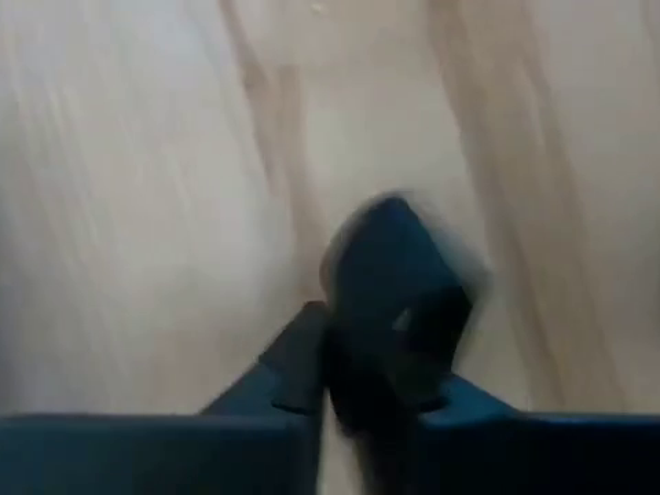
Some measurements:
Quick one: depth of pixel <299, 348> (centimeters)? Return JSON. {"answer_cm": 7.8}
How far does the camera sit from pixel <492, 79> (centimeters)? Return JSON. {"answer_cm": 11.1}
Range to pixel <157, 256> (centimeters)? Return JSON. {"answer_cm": 11.1}
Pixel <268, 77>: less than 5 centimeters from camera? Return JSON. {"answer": false}
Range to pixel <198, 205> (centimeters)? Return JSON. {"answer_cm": 11.1}
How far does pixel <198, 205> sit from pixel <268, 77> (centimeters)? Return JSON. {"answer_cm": 3.7}
